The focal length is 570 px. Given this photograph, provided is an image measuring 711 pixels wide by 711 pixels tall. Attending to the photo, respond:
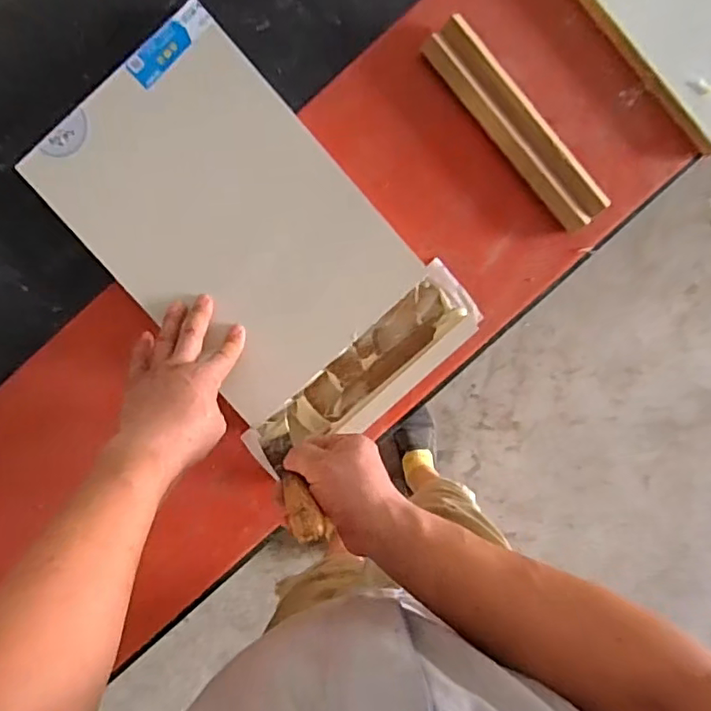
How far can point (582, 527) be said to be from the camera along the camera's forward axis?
142.7cm

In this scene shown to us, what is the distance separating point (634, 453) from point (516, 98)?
3.669ft

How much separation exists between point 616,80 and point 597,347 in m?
0.948

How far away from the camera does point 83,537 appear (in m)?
0.340

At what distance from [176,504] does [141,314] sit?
0.651 ft

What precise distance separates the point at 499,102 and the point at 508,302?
0.196 metres

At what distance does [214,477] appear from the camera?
0.570m

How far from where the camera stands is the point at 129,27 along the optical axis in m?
0.602

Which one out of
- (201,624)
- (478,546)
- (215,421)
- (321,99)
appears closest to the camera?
(478,546)

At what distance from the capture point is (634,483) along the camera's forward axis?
56.27 inches

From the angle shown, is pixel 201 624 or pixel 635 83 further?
pixel 201 624

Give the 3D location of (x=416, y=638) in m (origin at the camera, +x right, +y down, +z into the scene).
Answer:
(0.042, 0.199, 0.376)

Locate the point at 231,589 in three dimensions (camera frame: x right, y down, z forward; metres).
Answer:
(-0.304, 0.577, 1.307)

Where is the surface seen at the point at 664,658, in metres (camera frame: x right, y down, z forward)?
(0.182, 0.181, 0.325)

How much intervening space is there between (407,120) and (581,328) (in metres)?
1.002

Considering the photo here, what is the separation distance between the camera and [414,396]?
1.957 ft

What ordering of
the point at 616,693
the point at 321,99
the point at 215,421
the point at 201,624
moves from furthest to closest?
1. the point at 201,624
2. the point at 321,99
3. the point at 215,421
4. the point at 616,693

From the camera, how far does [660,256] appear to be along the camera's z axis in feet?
4.911

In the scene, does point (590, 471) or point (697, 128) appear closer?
point (697, 128)

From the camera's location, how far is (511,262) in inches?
24.16

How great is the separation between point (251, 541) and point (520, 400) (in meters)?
0.994

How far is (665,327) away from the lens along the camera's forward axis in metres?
1.478

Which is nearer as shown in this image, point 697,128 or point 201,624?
point 697,128
